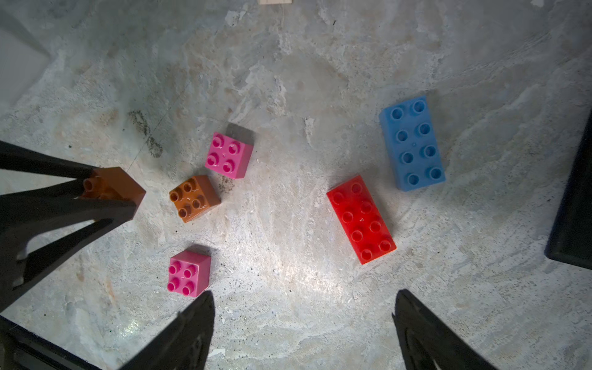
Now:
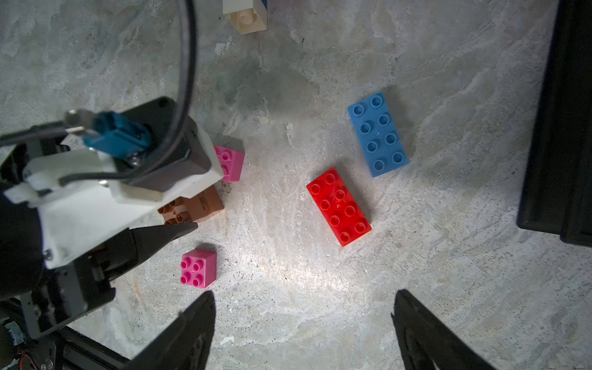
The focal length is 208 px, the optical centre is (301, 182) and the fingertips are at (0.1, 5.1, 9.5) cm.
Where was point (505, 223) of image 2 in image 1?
[533, 252]
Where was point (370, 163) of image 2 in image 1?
[402, 175]
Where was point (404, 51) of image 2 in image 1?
[450, 53]
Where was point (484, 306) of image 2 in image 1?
[500, 333]
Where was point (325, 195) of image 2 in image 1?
[348, 206]
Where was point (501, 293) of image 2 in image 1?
[519, 322]
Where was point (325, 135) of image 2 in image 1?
[350, 136]
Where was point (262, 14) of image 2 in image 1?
out of view
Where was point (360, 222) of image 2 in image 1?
[385, 240]
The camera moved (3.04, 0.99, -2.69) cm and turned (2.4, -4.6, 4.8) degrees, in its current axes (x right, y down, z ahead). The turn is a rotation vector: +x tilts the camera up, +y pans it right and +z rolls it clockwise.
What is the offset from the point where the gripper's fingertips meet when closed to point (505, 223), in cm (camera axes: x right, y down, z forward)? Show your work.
Same point in image 1: (533, 252)
Lens distortion: small
Corrected for the turn = (533, 252) rotated by (-2.4, 4.6, -4.8) degrees = (584, 247)
Parallax in x = 584 - 505 = 79 px
Pixels from centre = 584 - 301 = 283 px
Depth = (focal length * move right - pixels from centre * move ahead) / parallax = (208 * 3.04 - 283 * (-2.69)) / 79 = (632.32 - (-761.27)) / 79 = 1393.59 / 79 = 17.6 cm
Right of the camera ≈ 17.3 cm
Down from the camera ≈ 3.3 cm
From the fingertips = (right, down, depth) - fingertips = (17.3, 3.3, 17.6) - (0.1, 5.1, 9.5) = (17.2, -1.8, 8.1) cm
Between the fingers? no
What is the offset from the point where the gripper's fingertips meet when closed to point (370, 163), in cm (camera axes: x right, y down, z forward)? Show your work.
Same point in image 1: (402, 175)
Lens distortion: small
Corrected for the turn = (402, 175) rotated by (-2.4, 4.6, -4.8) degrees = (423, 174)
Parallax in x = 423 - 370 = 53 px
Pixels from centre = 423 - 301 = 122 px
Depth = (focal length * move right - pixels from centre * move ahead) / parallax = (208 * 3.04 - 122 * (-2.69)) / 53 = (632.32 - (-328.18)) / 53 = 960.5 / 53 = 18.1 cm
Right of the camera ≈ 5.9 cm
Down from the camera ≈ -1.5 cm
From the fingertips = (right, down, depth) - fingertips = (5.9, -1.5, 18.1) - (0.1, 5.1, 9.5) = (5.8, -6.6, 8.6) cm
Between the fingers? no
